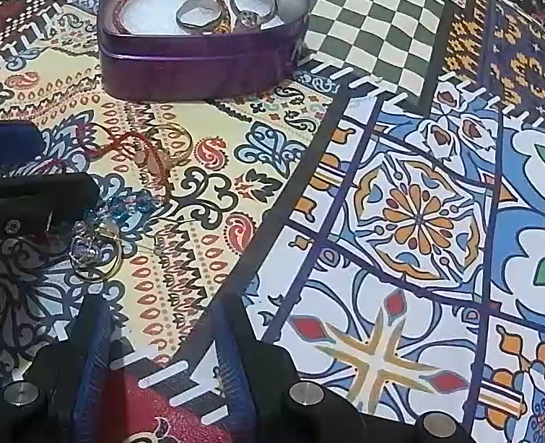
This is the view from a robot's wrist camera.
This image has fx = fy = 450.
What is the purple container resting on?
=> A colorful patterned cloth
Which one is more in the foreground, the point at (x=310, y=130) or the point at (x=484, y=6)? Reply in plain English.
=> Checking the point at (x=310, y=130) against the point at (x=484, y=6), the one with less depth is the point at (x=310, y=130).
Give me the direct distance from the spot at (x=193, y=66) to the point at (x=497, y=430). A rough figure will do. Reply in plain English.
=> The vector from the spot at (x=193, y=66) to the point at (x=497, y=430) has a length of 171 mm.
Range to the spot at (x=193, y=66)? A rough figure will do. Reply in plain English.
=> The distance from the camera to the spot at (x=193, y=66) comes out to 171 mm.
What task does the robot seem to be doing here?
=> Probably putting jewelry away
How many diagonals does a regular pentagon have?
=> A regular pentagon has five diagonals.
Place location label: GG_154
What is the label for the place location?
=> GG_154
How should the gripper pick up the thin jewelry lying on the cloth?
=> Gently, without bending or snagging it
